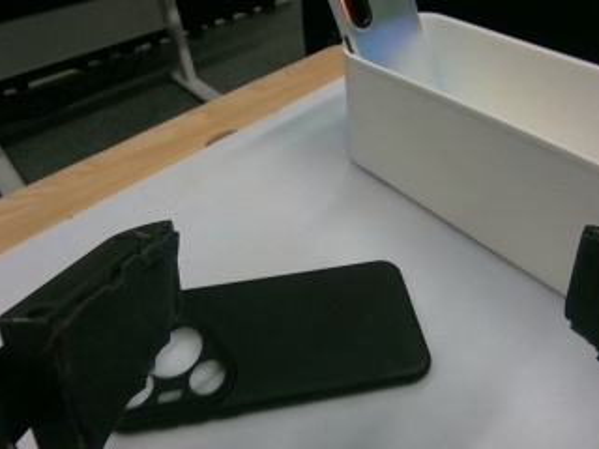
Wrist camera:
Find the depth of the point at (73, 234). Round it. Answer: About 30 cm.
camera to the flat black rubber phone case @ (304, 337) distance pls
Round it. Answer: About 22 cm.
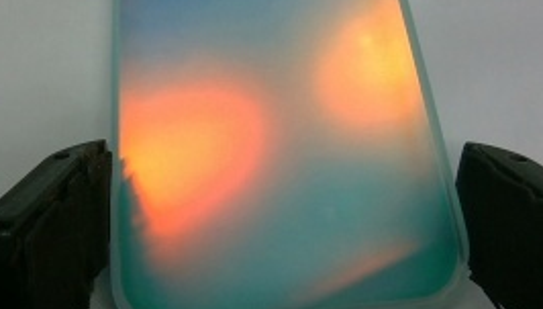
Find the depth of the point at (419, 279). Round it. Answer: About 9 cm.
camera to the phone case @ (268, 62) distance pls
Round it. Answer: About 10 cm.
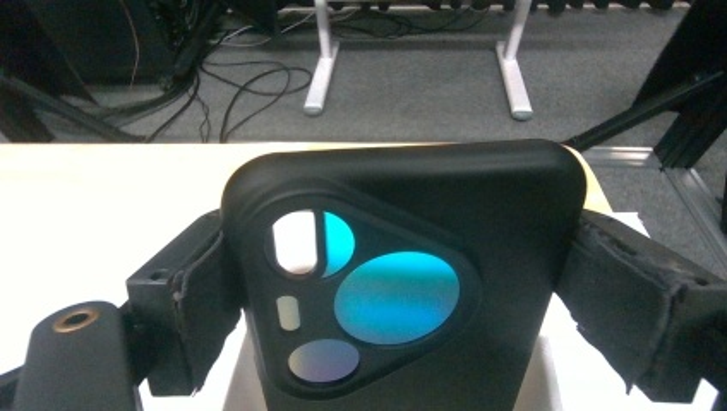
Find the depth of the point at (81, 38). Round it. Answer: About 118 cm.
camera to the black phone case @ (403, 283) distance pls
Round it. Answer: About 8 cm.
